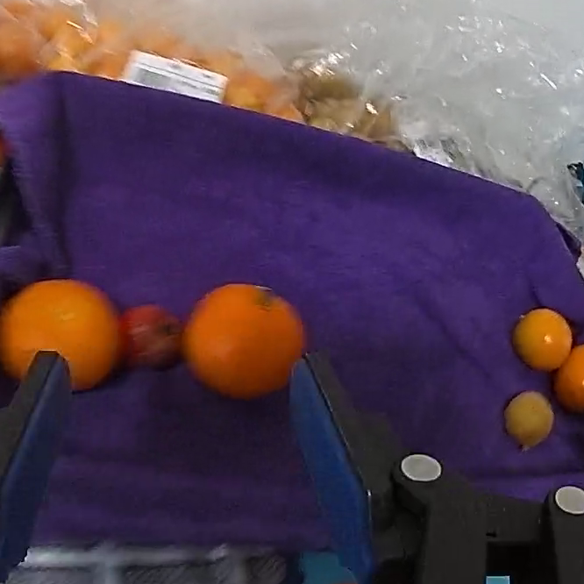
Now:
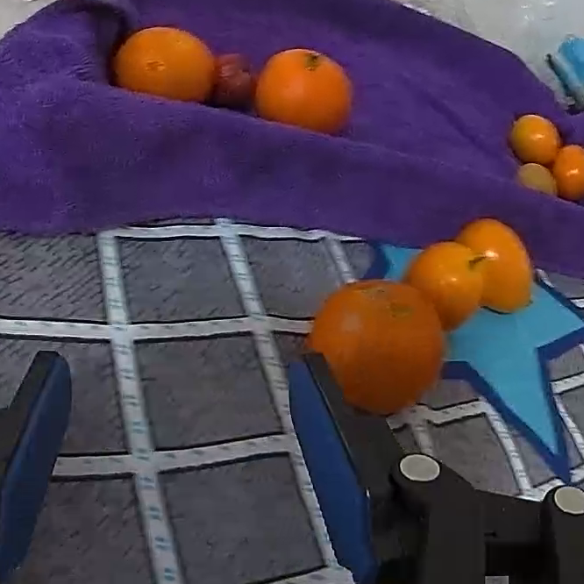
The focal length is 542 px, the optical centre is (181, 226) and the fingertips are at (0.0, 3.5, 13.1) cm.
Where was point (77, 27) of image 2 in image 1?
out of view
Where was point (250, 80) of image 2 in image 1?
[172, 339]
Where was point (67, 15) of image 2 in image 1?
out of view
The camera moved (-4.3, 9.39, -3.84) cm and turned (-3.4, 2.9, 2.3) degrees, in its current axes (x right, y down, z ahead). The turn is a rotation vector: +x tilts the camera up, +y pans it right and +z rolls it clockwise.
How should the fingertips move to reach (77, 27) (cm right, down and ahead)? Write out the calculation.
Same point in image 1: out of view, so can't triangulate
Depth ≈ 18.7 cm
Right of the camera ≈ -3.8 cm
Down from the camera ≈ -7.3 cm
From the fingertips = (right, down, depth) − fingertips = (-3.8, -7.3, 18.7) − (0.0, 3.5, 13.1) = (-3.8, -10.8, 5.6) cm
If I closed now, would that point be between the fingertips? no
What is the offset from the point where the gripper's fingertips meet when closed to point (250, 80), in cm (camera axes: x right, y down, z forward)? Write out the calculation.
Same point in image 1: (172, 339)
Lens distortion: small
With the camera's turn undone = (172, 339) rotated by (3.4, -2.9, -2.3) degrees = (149, 307)
Shift in y = 307 − 80 = 227 px
Pixels from centre = 307 − 226 = 81 px
Depth = (focal length × move down − pixels from centre × move ahead) / shift = (542 × 9.39 − 81 × (-3.84)) / 227 = (5089.38 − (-311.04)) / 227 = 5400.42 / 227 = 23.8 cm
Right of the camera ≈ 3.1 cm
Down from the camera ≈ -6.7 cm
From the fingertips = (right, down, depth) − fingertips = (3.1, -6.7, 23.8) − (0.0, 3.5, 13.1) = (3.1, -10.2, 10.7) cm
If I closed now, would that point be between the fingertips? no
